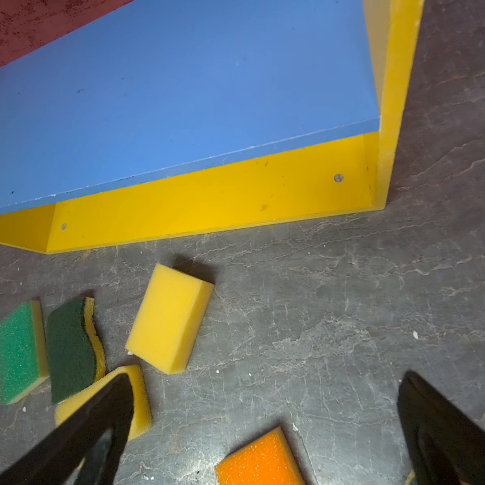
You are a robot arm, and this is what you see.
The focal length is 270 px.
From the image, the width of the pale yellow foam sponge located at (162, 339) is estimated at 0.07 meters.
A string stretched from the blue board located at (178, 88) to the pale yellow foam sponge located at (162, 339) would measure 0.24 meters.
